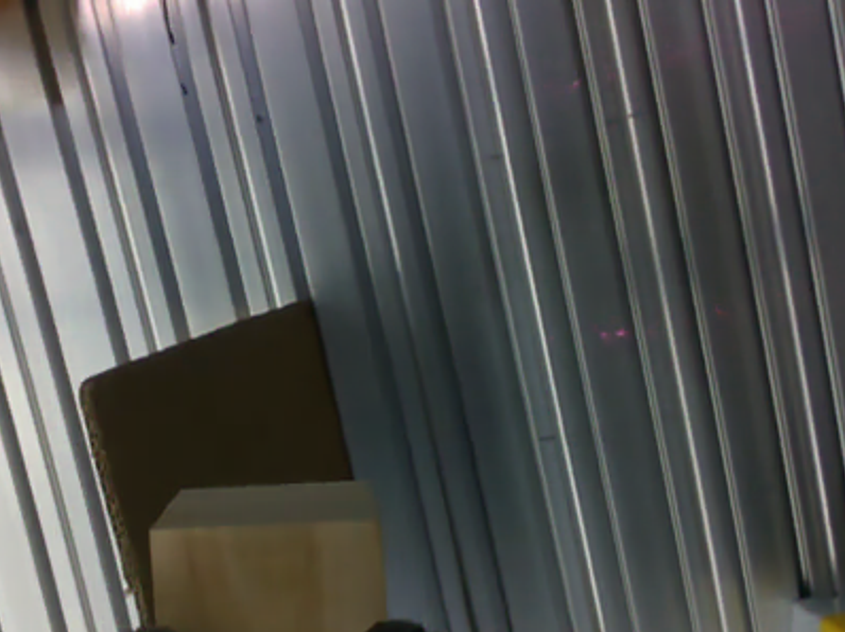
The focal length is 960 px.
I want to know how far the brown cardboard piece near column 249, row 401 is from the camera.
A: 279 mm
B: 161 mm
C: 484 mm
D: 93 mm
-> C
